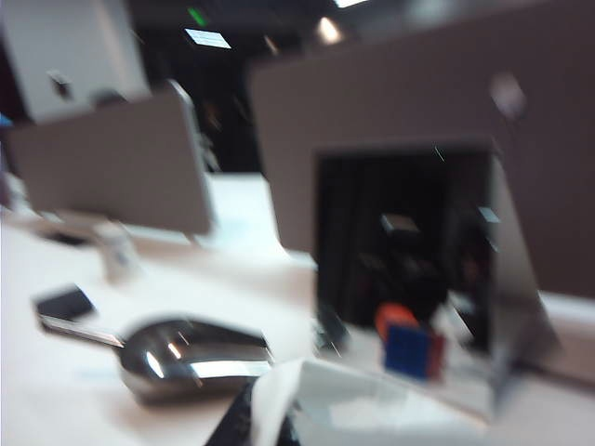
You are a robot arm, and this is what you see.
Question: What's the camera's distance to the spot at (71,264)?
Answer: 1.00 metres

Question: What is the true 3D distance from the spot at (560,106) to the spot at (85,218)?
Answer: 1.26 metres

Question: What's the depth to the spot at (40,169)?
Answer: 1.40 metres

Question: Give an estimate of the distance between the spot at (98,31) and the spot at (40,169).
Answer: 3.27 metres

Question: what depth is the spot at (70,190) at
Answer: 1.32 metres

